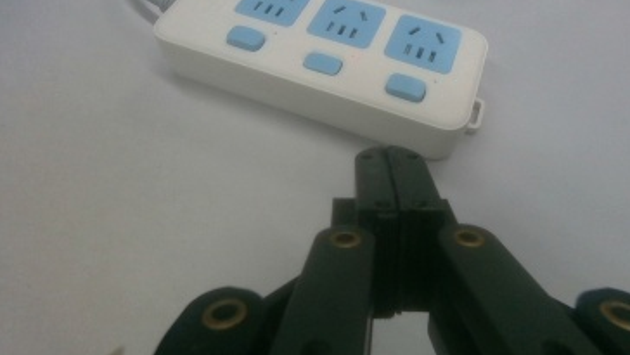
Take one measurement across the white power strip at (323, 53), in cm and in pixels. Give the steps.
Actual size: about 17.5 cm
Endpoints: (174, 5), (482, 104)
Size in the image = sqrt((482 - 174)^2 + (104 - 5)^2) = 324 px
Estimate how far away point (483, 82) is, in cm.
22.2
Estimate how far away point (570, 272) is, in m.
0.167
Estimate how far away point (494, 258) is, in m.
0.065
